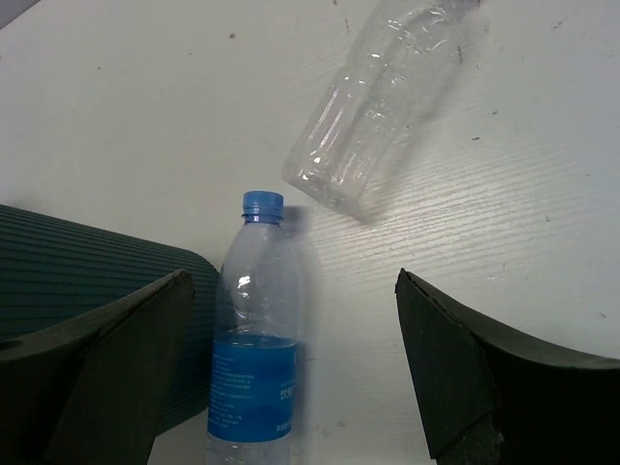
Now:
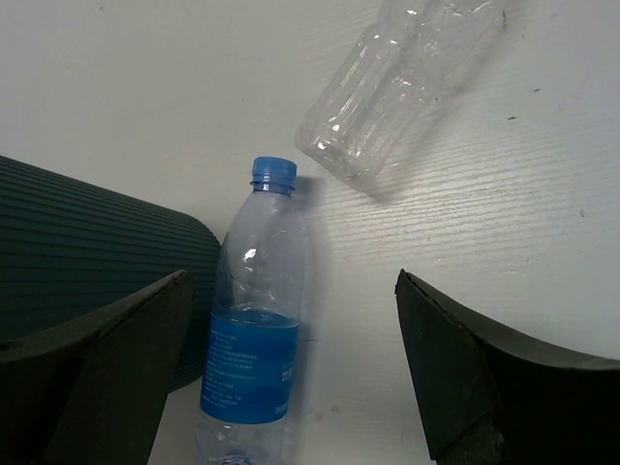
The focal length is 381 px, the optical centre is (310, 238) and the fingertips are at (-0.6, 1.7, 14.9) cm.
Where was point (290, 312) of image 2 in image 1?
[287, 333]
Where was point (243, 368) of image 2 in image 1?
[242, 388]
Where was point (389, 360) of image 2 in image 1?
[388, 372]
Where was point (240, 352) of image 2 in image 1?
[238, 373]
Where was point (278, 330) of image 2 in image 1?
[275, 350]
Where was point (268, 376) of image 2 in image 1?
[267, 395]
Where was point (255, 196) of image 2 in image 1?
[247, 227]
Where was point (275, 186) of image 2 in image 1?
[264, 217]
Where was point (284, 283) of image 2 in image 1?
[280, 306]
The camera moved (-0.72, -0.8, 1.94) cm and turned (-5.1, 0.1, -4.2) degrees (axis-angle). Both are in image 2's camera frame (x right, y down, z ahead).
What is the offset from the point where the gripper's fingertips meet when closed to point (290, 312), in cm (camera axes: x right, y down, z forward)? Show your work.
In image 1: (287, 333)
Lens distortion: small
Corrected for the turn = (287, 333) rotated by (5.1, -0.1, 4.2) degrees = (281, 296)
Parallax in y = 296 - 312 = -16 px
Pixels from centre = 296 - 238 = 58 px
Depth = (focal length · move down - pixels from centre · move ahead) / parallax = (381 · (-0.8) - 58 · 1.94) / (-16) = (-304.8 - 112.52) / (-16) = -417.32 / (-16) = 26.1 cm
Right of the camera = (x - centre x) · depth / focal length = (290 - 310) · 26.1 / 381 = -1.4 cm
Down from the camera = (y - centre y) · depth / focal length = (312 - 238) · 26.1 / 381 = 5.1 cm
Offset = (right, down, depth) - fingertips = (-1.4, 5.1, 26.1) - (-0.6, 1.7, 14.9) = (-0.8, 3.4, 11.2) cm
Would the fingertips close on that exact spot? no
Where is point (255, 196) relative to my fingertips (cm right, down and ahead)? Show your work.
In image 1: (247, 227)
Lens distortion: small
Corrected for the turn = (247, 227) rotated by (5.1, -0.1, 4.2) degrees = (248, 188)
Parallax in y = 188 - 196 = -8 px, too small to triangulate
Depth ≈ 27.2 cm
Right of the camera = (x - centre x) · depth / focal length = (255 - 310) · 27.2 / 381 = -3.9 cm
Down from the camera = (y - centre y) · depth / focal length = (196 - 238) · 27.2 / 381 = -3.0 cm
Offset = (right, down, depth) - fingertips = (-3.9, -3.0, 27.2) - (-0.6, 1.7, 14.9) = (-3.3, -4.7, 12.3) cm
Would the fingertips close on that exact spot? no
